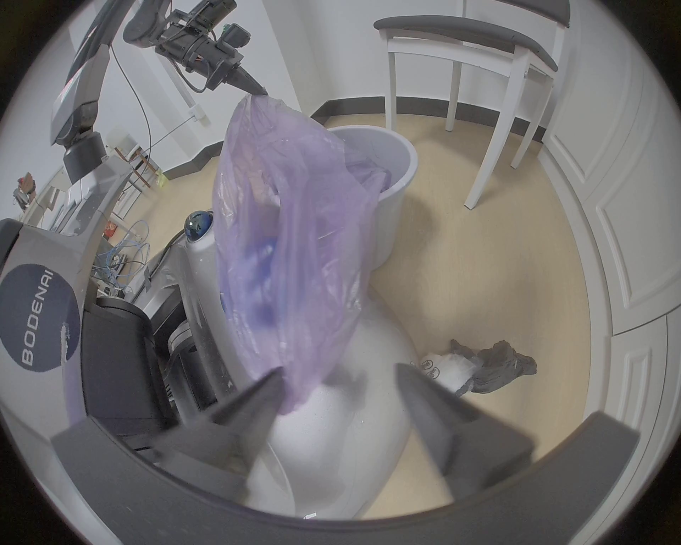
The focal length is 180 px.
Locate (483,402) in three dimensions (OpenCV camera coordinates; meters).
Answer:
(0.284, 0.256, 0.256)

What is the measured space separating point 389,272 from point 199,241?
0.36m

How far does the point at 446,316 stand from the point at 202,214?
0.46 meters

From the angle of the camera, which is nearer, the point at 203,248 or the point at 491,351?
the point at 203,248

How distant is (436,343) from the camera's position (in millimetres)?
330

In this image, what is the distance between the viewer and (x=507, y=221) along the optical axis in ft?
1.31

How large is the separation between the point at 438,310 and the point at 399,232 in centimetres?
21.4

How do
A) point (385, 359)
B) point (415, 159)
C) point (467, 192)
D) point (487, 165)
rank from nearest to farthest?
point (385, 359)
point (415, 159)
point (487, 165)
point (467, 192)

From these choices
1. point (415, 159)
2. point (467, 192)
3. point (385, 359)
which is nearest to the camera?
point (385, 359)

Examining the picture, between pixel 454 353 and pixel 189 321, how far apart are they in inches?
16.05

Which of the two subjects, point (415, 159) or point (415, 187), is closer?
point (415, 159)

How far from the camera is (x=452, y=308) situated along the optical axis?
35.1 cm

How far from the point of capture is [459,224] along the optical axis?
0.43 metres

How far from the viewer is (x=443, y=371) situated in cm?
24.9

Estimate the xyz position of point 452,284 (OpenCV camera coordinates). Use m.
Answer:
(0.248, 0.025, 0.371)

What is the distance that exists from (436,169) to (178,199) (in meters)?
1.36

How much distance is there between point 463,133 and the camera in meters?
0.60

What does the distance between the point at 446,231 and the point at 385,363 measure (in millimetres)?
422

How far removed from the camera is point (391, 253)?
0.43 metres

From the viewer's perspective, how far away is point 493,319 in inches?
12.58

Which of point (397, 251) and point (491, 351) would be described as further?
point (397, 251)

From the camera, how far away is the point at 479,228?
0.41 m

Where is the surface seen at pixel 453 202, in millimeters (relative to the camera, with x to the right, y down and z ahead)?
(325, -203, 458)
